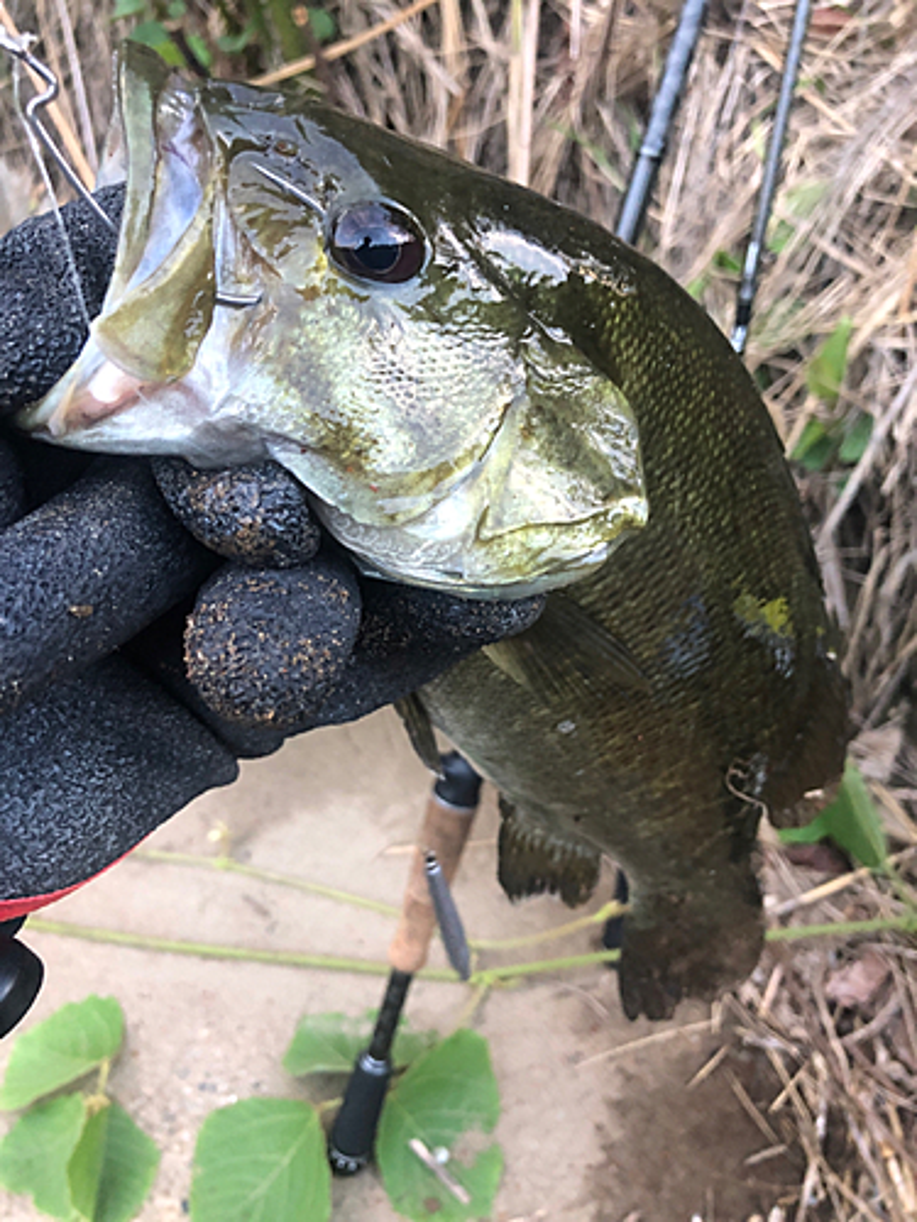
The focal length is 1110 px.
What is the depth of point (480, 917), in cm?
82.6
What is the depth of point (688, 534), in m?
0.432
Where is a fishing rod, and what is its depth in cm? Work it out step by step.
Position in the image: (412, 951)
Edge pixels: (343, 1171), (465, 761)
Apparent span = sqrt((465 - 343)^2 + (1171 - 761)^2) = 428 px
Real span ≈ 24.0 cm
Distance from the camera = focal length * real span / apparent span = 1110 * 24.0 / 428 = 62.2 cm
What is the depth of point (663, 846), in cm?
55.0
